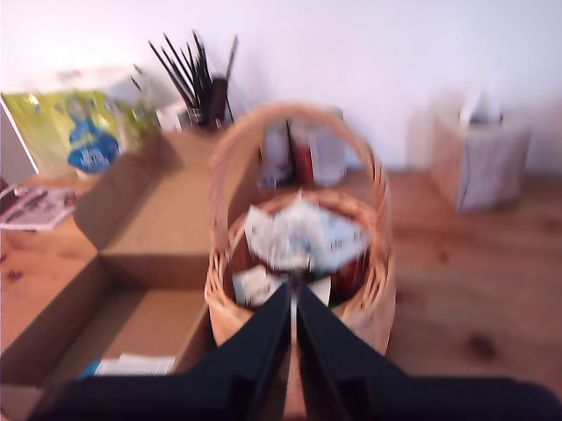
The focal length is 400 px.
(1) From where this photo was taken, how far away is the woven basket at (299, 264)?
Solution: I'd say 34.2 centimetres.
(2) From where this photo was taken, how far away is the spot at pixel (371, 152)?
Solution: I'd say 31.7 centimetres.
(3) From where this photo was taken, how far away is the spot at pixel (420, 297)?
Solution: I'd say 47.2 centimetres.
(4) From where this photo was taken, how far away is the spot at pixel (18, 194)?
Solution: I'd say 87.5 centimetres.
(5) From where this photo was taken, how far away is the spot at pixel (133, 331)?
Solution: I'd say 49.3 centimetres.
